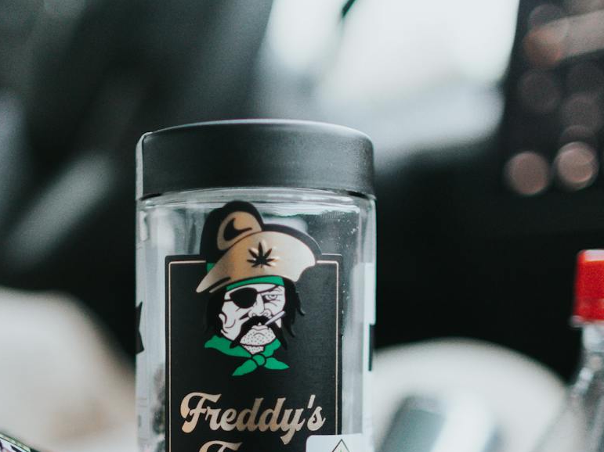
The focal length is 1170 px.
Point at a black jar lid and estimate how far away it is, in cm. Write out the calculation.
Pixel: (255, 158)
Endpoints: (138, 158), (372, 158)
Span in the image = 372 - 138 = 234 px
Actual span: about 5.8 cm
Distance = focal length * actual span / span in the image = 1170 * 5.8 / 234 = 29.0 cm
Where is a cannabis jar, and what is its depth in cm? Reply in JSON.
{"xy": [255, 321], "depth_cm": 29.1}
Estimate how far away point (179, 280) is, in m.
0.296
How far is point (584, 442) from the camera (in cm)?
36.1
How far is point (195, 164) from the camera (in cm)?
29.1
